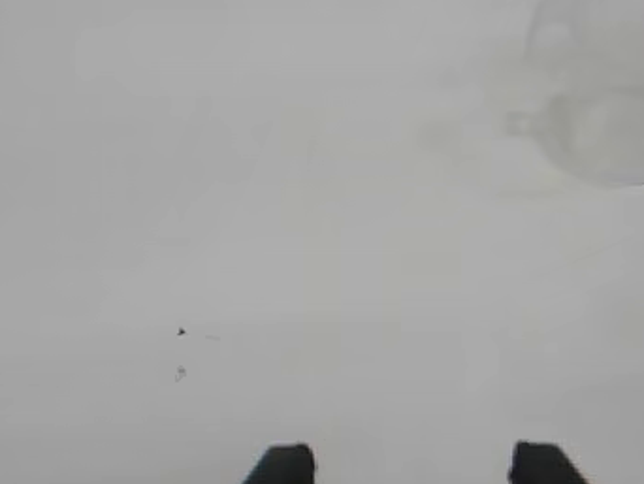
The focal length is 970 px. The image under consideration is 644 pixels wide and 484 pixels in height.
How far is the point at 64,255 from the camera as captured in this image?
1.551 feet

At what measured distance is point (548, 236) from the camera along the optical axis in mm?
448

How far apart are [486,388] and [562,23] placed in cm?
22.8

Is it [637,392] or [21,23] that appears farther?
[21,23]

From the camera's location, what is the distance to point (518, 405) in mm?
396

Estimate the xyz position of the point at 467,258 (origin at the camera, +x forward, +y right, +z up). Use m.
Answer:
(0.445, 0.067, -0.008)

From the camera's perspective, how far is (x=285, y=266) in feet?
1.49

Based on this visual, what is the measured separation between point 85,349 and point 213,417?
0.07m

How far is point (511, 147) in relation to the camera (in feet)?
1.59

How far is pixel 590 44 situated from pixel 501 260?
150mm

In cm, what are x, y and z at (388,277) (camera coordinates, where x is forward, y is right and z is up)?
(44.4, 3.1, -1.6)

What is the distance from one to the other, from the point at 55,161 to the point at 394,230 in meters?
0.18

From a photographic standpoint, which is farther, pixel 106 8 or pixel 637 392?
pixel 106 8

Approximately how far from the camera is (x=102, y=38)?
1.854 feet

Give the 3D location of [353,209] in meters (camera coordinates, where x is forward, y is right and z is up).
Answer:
(0.471, 0.015, 0.015)

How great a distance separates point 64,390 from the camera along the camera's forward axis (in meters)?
0.43

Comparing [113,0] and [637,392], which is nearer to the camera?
[637,392]

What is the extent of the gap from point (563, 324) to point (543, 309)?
1.2 centimetres

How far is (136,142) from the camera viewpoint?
51.4 cm

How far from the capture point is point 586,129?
48.7cm

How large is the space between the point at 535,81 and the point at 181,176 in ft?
0.62
